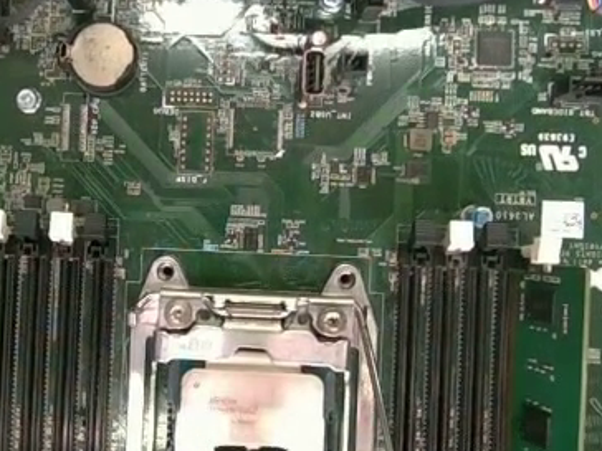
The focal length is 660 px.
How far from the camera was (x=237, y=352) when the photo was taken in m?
0.196

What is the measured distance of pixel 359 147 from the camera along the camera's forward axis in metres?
0.209

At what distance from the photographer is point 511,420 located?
0.203 metres

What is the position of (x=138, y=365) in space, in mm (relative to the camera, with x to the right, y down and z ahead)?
(-50, 43, 198)

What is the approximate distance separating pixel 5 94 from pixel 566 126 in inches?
6.95

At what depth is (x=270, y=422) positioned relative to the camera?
19.5 centimetres

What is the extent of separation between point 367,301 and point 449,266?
2.6cm

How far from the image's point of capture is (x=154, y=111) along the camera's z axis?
0.665ft

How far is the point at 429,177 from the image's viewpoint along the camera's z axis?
0.210 meters

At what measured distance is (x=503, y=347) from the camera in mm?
206

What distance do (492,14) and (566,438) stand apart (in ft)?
0.418

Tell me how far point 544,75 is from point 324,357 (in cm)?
11.2

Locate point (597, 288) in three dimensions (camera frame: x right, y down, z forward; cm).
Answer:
(9.1, 1.9, 21.5)

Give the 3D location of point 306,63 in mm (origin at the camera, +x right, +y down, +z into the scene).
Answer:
(1, -48, 196)

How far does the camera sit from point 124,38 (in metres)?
0.196

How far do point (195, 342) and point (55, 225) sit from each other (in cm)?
5.4

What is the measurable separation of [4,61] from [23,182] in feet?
0.129

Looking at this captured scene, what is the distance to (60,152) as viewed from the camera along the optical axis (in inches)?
7.84
